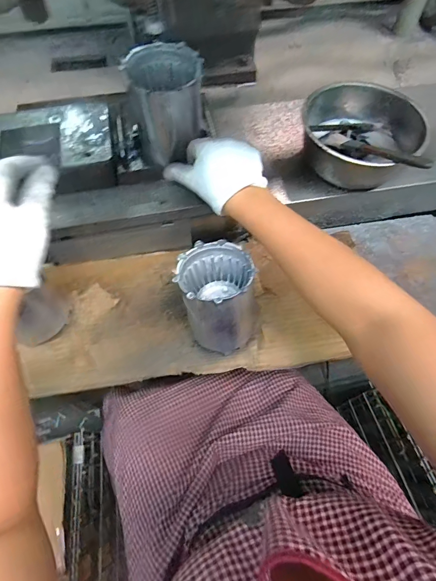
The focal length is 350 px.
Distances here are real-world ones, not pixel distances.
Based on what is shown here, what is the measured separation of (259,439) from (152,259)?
1.100ft

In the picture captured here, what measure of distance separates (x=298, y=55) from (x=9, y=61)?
31.04 inches

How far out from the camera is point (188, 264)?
43.9 centimetres

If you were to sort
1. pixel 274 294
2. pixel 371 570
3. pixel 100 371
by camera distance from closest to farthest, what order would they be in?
pixel 371 570
pixel 100 371
pixel 274 294

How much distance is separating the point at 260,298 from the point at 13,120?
44.3 centimetres

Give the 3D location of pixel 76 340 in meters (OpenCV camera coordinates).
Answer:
(-0.199, 0.071, 0.489)

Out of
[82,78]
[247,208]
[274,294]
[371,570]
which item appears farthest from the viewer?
[82,78]

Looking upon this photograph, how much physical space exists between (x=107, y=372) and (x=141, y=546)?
0.243 m

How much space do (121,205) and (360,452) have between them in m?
0.514

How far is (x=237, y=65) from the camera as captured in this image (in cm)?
86.0

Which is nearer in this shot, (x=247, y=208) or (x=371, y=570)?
(x=371, y=570)

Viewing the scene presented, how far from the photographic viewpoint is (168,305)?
1.706 ft

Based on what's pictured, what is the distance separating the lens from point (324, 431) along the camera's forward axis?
0.553 meters

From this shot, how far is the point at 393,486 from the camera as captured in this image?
1.656 feet

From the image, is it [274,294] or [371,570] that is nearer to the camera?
[371,570]

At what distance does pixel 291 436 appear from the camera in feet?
1.803

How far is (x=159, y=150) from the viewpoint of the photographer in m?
0.470

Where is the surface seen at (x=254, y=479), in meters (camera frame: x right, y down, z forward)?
(0.051, 0.268, 0.492)

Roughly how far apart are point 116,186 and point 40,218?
20.8cm

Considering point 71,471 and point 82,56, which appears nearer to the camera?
point 71,471

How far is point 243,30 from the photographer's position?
80.2 cm

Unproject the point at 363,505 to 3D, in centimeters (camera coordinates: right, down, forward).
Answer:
(11.8, 17.4, 28.1)

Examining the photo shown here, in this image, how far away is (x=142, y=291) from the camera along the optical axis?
1.740 ft
